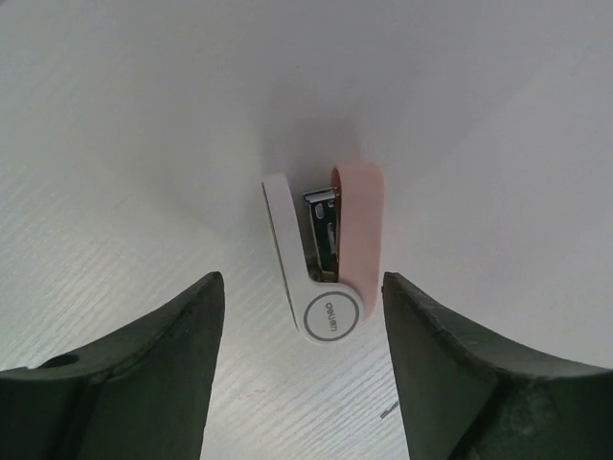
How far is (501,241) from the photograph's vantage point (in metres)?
0.185

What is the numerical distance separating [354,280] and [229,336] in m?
0.063

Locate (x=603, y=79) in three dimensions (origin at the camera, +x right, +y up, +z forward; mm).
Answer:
(122, 62, 168)

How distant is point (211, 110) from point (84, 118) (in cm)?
4.3

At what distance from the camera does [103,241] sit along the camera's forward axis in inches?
6.23

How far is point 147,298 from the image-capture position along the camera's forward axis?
16.8 centimetres

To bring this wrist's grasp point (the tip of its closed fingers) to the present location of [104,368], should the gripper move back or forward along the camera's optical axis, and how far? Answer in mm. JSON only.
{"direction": "back", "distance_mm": 82}

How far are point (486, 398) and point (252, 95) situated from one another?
0.123 metres

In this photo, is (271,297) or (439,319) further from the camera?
(271,297)

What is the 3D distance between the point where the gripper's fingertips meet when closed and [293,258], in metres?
0.009

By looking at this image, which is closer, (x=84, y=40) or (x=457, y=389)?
(x=457, y=389)

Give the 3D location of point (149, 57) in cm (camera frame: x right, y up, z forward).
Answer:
(-5.3, 5.8, 14.0)

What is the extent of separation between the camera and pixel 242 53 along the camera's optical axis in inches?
5.67

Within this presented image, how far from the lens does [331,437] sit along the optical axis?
20.8 centimetres

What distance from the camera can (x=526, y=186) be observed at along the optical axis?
0.178 m

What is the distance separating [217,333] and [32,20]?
0.117 metres

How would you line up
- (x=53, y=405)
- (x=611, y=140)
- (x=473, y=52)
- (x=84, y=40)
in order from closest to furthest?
(x=53, y=405) < (x=84, y=40) < (x=473, y=52) < (x=611, y=140)

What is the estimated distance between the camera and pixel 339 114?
0.512ft

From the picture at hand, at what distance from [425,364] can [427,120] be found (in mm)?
102

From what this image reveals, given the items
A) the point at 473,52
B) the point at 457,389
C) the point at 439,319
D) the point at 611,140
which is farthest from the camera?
the point at 611,140

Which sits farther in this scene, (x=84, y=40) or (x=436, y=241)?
(x=436, y=241)

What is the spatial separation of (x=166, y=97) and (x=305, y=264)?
7.7 cm

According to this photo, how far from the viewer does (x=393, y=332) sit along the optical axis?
13.2 cm

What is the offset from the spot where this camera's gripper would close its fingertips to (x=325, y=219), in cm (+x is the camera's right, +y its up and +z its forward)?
(0.8, 2.2, 0.4)

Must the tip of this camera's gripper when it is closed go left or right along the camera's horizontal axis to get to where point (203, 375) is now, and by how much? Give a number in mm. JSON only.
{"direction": "left", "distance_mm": 28}

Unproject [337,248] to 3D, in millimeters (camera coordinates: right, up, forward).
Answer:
(12, -7, 154)

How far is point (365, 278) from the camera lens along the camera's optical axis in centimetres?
15.8
